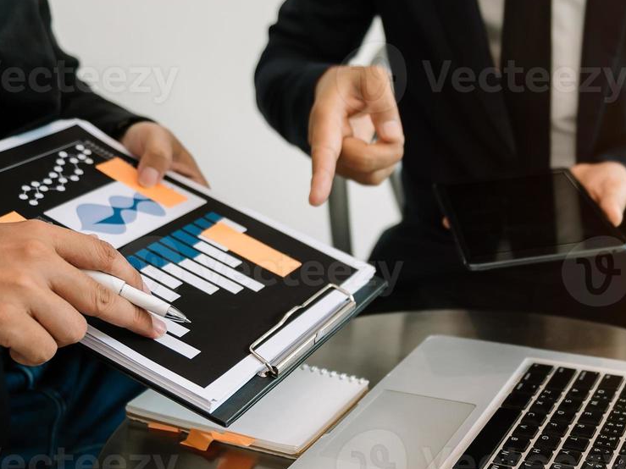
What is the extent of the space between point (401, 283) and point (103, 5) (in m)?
0.93

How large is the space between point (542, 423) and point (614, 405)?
0.25 feet

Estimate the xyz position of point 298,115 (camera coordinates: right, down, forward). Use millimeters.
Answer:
(-17, -162, 1244)

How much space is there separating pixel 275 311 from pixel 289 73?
589 millimetres

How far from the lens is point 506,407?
30.8 inches

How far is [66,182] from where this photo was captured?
908 millimetres

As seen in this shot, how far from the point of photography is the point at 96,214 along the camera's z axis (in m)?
0.88

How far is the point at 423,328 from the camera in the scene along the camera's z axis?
1.04 metres

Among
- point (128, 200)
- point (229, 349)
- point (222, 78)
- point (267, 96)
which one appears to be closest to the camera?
point (229, 349)

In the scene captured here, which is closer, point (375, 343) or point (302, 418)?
point (302, 418)

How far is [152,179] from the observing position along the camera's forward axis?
95 centimetres

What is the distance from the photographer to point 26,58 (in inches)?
42.0

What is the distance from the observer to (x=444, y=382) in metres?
0.85

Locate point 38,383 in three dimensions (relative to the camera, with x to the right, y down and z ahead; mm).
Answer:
(-302, 168, 1030)

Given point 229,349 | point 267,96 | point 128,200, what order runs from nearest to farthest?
point 229,349, point 128,200, point 267,96

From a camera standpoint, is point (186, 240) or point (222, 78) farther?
point (222, 78)

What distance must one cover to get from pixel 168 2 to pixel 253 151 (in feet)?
1.24

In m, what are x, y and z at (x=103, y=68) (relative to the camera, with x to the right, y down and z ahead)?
(-0.41, -0.33, 1.88)

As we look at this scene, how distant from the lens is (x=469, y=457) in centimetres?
70

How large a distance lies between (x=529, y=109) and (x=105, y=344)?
2.59 feet

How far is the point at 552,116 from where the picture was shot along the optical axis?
4.28 ft

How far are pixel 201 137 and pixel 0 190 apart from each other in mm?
1192
